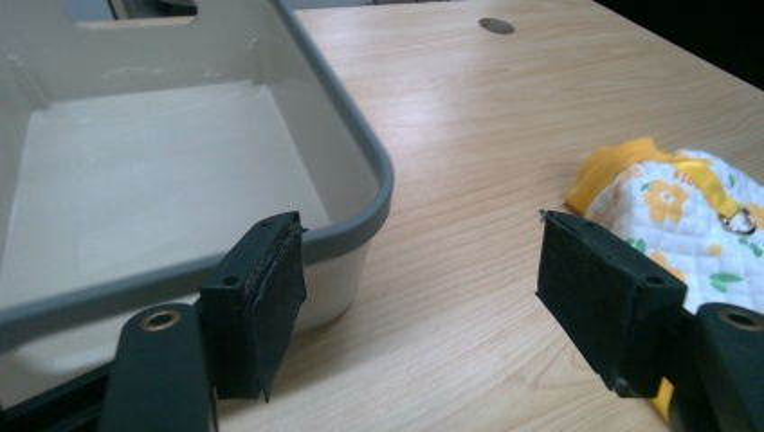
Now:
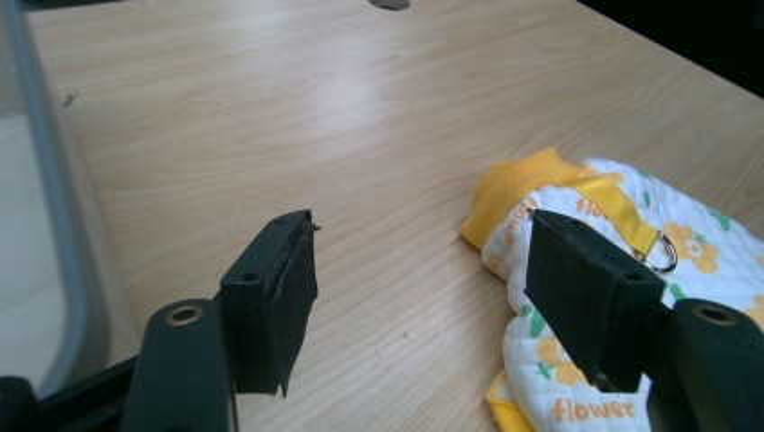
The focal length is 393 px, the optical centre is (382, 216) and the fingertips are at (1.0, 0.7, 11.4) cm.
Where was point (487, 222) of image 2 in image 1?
[594, 187]
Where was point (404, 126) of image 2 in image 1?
[515, 121]
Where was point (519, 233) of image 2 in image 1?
[626, 189]
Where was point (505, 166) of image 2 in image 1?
[609, 149]
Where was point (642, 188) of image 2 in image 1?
[728, 172]
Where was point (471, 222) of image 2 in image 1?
[577, 190]
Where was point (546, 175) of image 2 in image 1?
[648, 154]
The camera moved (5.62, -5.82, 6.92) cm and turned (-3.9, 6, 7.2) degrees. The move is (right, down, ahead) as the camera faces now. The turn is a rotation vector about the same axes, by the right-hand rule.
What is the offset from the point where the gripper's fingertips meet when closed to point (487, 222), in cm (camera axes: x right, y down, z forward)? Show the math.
In image 1: (594, 187)
Lens distortion: small
Corrected for the turn = (594, 187) rotated by (3.9, -6, -7.2) degrees = (539, 139)
Disparity in y = 139 - 222 = -83 px
Pixels from centre = 139 - 216 = -77 px
Depth = (focal length * move down - pixels from centre * move ahead) / disparity = (393 * (-5.82) - (-77) * 6.92) / (-83) = (-2287.26 - (-532.84)) / (-83) = -1754.42 / (-83) = 21.1 cm
Right of the camera = (x - centre x) * depth / focal length = (487 - 382) * 21.1 / 393 = 5.6 cm
Down from the camera = (y - centre y) * depth / focal length = (222 - 216) * 21.1 / 393 = 0.3 cm
Offset = (right, down, depth) - fingertips = (5.6, 0.3, 21.1) - (1.0, 0.7, 11.4) = (4.6, -0.4, 9.7) cm
Between the fingers? no
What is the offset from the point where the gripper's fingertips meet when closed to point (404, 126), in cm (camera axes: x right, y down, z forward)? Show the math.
In image 1: (515, 121)
Lens distortion: small
Corrected for the turn = (515, 121) rotated by (3.9, -6, -7.2) degrees = (458, 82)
Disparity in x = 458 - 404 = 54 px
Pixels from centre = 458 - 382 = 76 px
Depth = (focal length * move right - pixels from centre * move ahead) / disparity = (393 * 5.62 - 76 * 6.92) / 54 = (2208.66 - 525.92) / 54 = 1682.74 / 54 = 31.2 cm
Right of the camera = (x - centre x) * depth / focal length = (404 - 382) * 31.2 / 393 = 1.7 cm
Down from the camera = (y - centre y) * depth / focal length = (126 - 216) * 31.2 / 393 = -7.1 cm
Offset = (right, down, depth) - fingertips = (1.7, -7.1, 31.2) - (1.0, 0.7, 11.4) = (0.7, -7.8, 19.8) cm
Between the fingers? no
